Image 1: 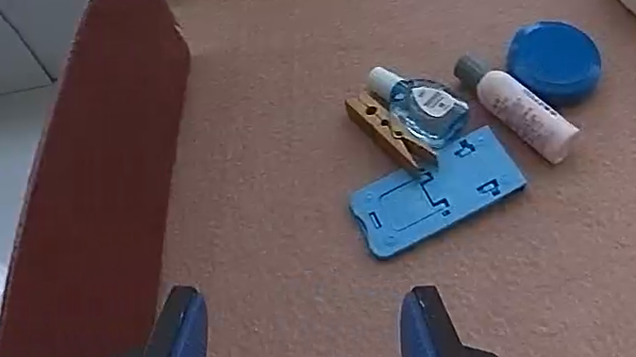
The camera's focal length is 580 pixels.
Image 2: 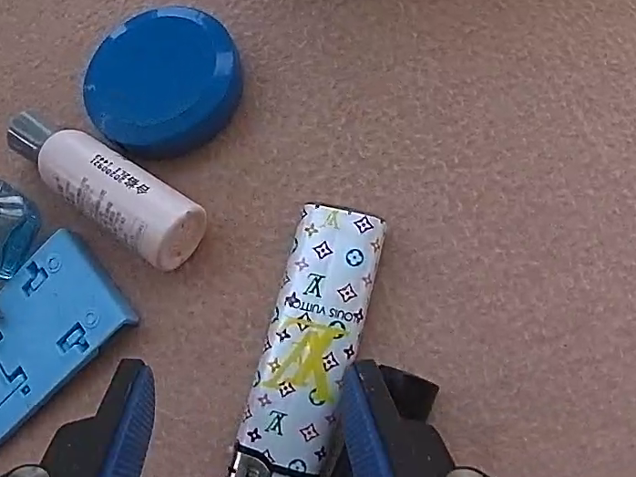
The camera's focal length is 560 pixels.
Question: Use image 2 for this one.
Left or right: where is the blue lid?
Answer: left

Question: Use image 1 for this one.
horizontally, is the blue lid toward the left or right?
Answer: right

